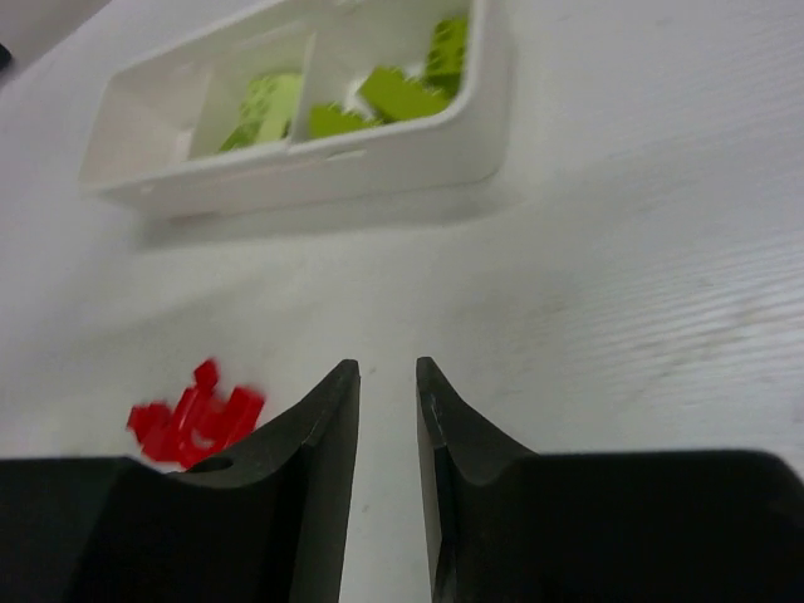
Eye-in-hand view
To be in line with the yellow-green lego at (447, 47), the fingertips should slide 2.8 centimetres to the right.
